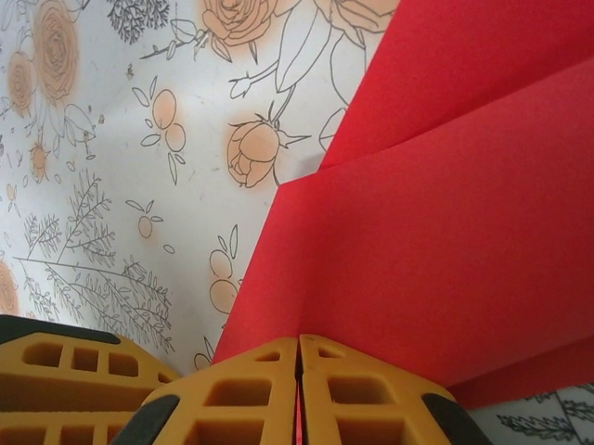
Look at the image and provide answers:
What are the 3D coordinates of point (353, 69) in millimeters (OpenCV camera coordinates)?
(12, -32, 76)

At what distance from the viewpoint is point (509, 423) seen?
6.8cm

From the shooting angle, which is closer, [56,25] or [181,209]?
[181,209]

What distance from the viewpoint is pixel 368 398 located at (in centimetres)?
7.4

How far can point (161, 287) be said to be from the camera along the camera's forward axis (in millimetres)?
129

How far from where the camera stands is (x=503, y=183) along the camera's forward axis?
0.201 feet

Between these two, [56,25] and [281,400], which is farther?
[56,25]

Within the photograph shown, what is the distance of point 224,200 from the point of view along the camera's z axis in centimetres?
10.4

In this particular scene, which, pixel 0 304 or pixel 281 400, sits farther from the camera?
pixel 0 304

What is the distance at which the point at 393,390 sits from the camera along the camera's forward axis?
0.066 metres

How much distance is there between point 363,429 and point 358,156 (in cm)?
5.2

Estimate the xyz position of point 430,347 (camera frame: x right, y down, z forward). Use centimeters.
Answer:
(2.6, 2.5, 7.1)

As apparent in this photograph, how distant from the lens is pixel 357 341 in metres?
0.081

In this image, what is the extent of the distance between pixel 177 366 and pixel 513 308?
112 millimetres

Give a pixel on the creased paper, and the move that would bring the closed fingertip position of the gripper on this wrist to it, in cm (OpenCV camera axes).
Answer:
(436, 232), offset (2.5, -3.2, -2.5)

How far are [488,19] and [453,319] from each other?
53 mm

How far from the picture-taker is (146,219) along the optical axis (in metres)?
0.129

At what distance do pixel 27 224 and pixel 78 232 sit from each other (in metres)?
0.061
